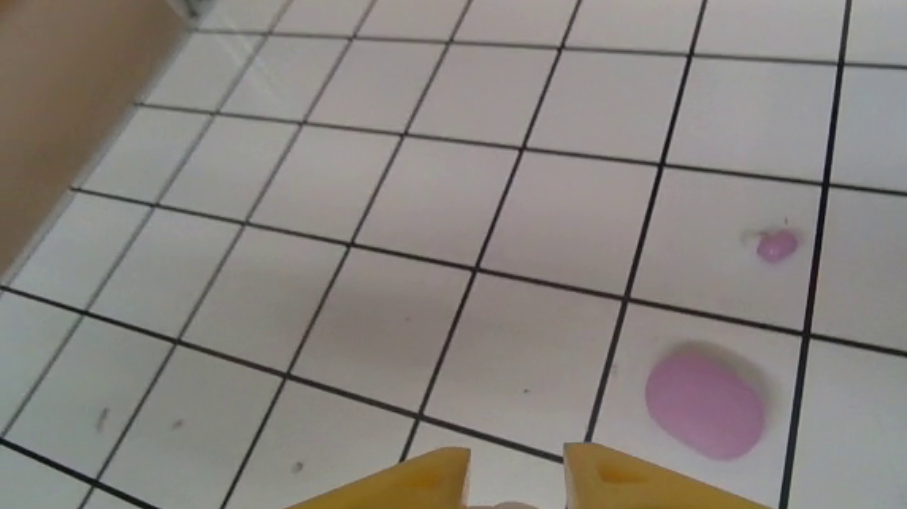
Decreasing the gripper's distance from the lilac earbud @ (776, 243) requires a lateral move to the right.
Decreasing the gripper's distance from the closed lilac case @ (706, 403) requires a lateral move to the right.
